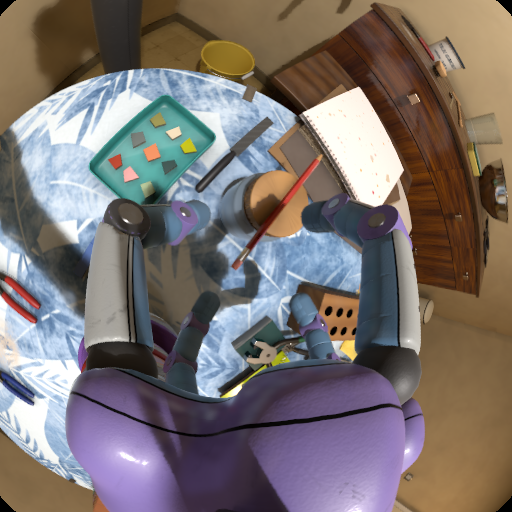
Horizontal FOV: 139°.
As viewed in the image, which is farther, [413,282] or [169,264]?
[169,264]

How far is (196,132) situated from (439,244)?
98.3cm

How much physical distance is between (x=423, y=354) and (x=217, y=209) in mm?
2816

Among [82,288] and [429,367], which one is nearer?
[82,288]

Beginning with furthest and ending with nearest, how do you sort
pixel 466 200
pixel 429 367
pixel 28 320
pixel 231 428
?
pixel 429 367
pixel 466 200
pixel 28 320
pixel 231 428

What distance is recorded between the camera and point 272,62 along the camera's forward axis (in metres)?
0.867

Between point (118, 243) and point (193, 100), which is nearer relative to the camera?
point (118, 243)

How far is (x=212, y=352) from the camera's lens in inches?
12.22

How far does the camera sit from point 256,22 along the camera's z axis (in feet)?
2.074

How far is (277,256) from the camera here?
1.115 feet

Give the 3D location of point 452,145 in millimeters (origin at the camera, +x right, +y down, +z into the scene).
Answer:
(549, -309, 349)

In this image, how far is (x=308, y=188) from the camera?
34.5 cm

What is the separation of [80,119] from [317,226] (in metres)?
0.352

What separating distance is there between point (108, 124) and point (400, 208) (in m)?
0.682

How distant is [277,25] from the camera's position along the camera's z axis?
61.1 centimetres

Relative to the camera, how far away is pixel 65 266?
0.208 metres

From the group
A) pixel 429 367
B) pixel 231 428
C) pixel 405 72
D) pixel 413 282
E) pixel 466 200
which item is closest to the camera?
pixel 231 428

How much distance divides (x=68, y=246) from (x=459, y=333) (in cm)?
307.5

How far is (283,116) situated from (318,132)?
6.9 centimetres

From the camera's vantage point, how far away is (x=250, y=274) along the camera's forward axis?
0.324m

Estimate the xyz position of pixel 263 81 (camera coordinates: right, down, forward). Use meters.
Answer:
(0.048, -1.114, 1.029)

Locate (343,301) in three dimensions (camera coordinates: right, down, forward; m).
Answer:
(0.143, 0.074, 0.321)

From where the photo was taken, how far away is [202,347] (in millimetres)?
303
